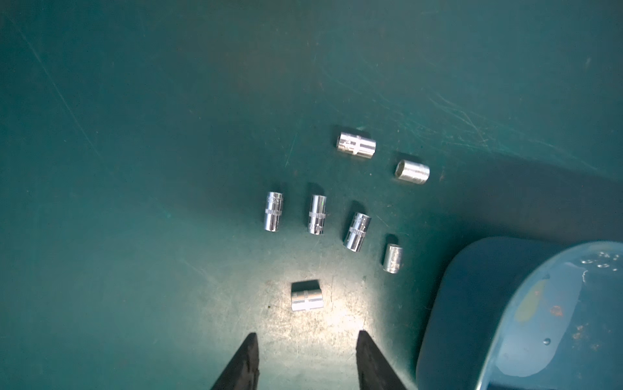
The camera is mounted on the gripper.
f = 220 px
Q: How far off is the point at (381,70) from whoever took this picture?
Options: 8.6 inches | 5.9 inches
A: 5.9 inches
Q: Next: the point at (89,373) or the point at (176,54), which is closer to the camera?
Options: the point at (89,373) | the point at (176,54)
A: the point at (176,54)
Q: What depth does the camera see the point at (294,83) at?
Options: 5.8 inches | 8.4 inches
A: 5.8 inches
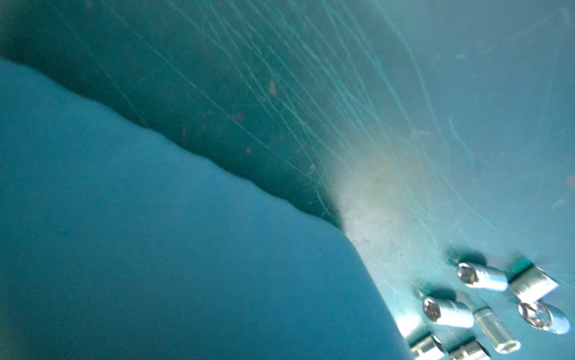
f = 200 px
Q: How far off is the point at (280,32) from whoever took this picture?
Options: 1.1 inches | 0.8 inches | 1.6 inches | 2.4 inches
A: 2.4 inches
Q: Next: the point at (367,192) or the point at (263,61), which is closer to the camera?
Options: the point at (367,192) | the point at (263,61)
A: the point at (263,61)
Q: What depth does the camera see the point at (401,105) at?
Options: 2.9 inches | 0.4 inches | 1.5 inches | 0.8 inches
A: 2.9 inches
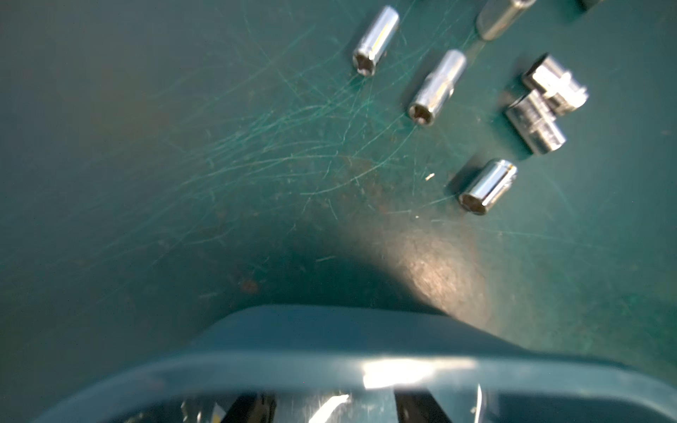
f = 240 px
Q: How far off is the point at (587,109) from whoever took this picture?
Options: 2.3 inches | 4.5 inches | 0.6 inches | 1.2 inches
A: 4.5 inches
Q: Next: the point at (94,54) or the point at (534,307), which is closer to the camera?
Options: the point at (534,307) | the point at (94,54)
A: the point at (94,54)
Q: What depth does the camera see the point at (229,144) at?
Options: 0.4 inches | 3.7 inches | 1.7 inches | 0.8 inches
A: 3.7 inches
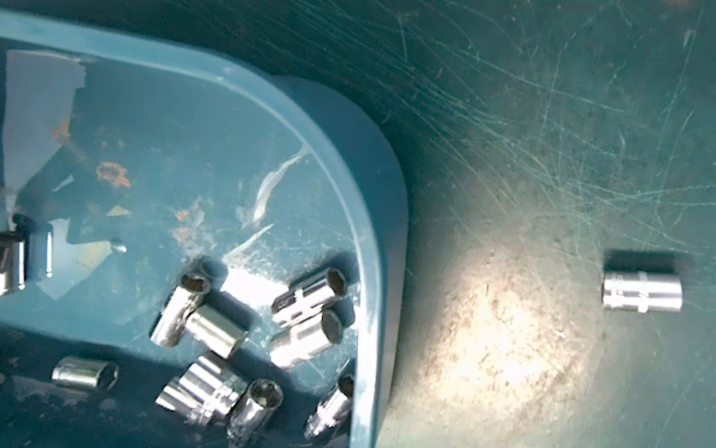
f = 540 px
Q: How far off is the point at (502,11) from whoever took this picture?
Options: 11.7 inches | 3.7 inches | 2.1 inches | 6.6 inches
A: 6.6 inches
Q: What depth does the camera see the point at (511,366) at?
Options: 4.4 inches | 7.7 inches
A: 7.7 inches
